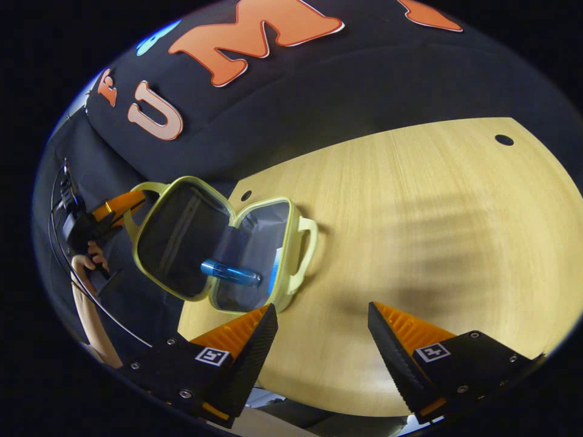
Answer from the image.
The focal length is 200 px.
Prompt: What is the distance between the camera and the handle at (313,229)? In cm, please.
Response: 36.4cm

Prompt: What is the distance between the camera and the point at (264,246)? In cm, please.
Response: 49.7cm

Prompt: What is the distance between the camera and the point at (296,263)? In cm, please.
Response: 36.7cm

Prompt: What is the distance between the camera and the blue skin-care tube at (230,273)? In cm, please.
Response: 42.3cm

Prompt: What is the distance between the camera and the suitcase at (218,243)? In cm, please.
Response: 49.4cm

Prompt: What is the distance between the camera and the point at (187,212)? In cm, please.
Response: 44.1cm

